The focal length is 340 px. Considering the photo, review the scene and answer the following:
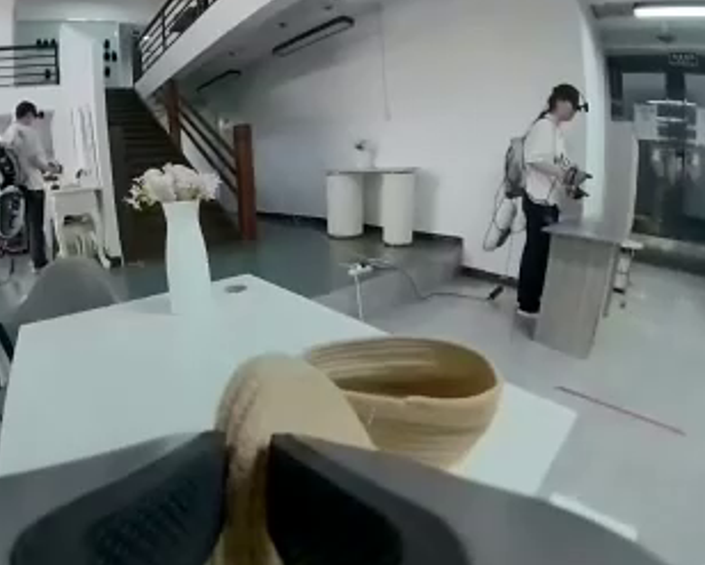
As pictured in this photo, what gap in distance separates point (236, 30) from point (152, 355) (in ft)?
13.084

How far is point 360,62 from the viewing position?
350.7 centimetres

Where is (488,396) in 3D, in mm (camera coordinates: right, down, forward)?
(133, 108, 334)

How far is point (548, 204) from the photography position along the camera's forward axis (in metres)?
2.249

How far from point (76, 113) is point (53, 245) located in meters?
1.401

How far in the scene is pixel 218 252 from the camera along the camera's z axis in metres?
3.189

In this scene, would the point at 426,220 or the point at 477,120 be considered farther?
the point at 426,220

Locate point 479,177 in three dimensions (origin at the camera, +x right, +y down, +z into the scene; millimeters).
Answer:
(1171, -924, 3127)

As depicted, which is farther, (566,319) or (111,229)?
(111,229)

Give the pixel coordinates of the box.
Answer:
[410, 392]

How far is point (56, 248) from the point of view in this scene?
256.1 cm

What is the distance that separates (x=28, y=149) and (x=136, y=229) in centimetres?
131.2

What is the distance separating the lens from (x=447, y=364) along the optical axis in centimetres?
42.0

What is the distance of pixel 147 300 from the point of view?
0.711 m

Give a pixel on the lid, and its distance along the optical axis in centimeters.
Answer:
(250, 561), 9.7 centimeters

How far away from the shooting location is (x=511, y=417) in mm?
424

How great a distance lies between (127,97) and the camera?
467.7 cm

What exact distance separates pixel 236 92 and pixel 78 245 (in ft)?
12.063

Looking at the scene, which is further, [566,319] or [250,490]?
[566,319]
